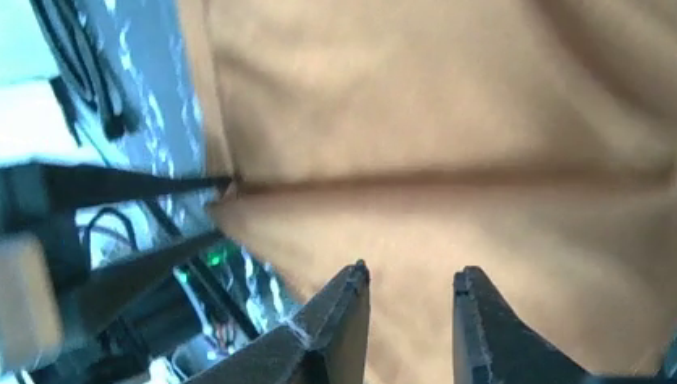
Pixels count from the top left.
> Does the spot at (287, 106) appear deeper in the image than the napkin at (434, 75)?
Yes
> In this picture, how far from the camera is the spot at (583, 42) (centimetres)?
13.6 centimetres
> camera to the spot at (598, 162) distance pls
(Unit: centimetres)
14.7 centimetres
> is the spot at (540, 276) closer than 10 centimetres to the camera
No
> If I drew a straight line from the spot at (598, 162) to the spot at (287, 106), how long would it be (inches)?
5.9 inches
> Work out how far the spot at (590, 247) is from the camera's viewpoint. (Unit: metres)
0.156 metres
